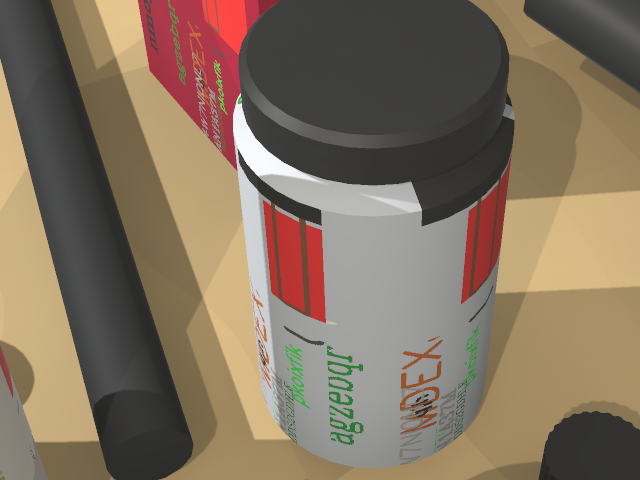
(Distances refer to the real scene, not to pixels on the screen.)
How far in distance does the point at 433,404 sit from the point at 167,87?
0.19 metres

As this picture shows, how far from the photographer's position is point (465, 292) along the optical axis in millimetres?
303

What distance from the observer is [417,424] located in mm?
334

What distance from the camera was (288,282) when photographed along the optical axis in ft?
0.98

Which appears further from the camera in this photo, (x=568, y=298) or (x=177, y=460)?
(x=568, y=298)

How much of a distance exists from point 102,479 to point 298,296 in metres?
0.10

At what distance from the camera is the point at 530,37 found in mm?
487

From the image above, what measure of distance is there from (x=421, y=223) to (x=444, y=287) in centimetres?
2.6

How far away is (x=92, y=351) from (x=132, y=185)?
0.311ft

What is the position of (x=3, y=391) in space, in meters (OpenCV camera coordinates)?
(-0.073, 0.035, 0.283)

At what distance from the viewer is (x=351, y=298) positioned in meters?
0.29

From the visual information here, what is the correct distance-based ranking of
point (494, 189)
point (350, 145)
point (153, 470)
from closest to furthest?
1. point (350, 145)
2. point (494, 189)
3. point (153, 470)

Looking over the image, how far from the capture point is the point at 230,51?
0.39 metres

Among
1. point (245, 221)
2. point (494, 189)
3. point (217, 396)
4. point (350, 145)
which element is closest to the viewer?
point (350, 145)

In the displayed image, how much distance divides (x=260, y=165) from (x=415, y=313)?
0.05 m

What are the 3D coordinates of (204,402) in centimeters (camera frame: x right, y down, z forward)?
(-3.5, 4.9, 37.1)

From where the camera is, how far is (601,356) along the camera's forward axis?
37.9 centimetres

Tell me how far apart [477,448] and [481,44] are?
132 mm

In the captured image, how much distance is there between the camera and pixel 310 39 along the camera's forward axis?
0.927 feet

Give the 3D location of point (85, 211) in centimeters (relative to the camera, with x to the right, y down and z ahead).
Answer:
(-7.5, -0.9, 39.3)

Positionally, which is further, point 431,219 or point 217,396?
point 217,396

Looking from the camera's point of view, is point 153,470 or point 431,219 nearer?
point 431,219

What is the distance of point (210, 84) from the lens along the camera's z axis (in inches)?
16.68
